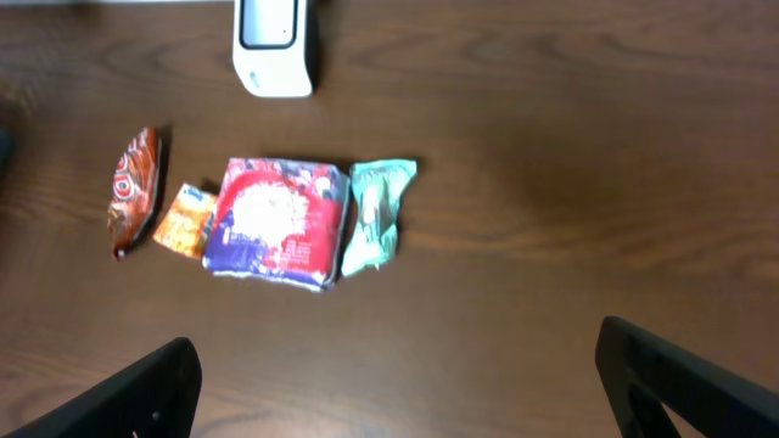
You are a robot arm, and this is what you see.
If the orange packet at (183, 231) were slid straight up to the top edge of the photo, would it still be in the left half?
Answer: Yes
Say someone nudges the orange packet at (183, 231) straight away from the middle of the picture. Would it slide left or right?
Answer: Left
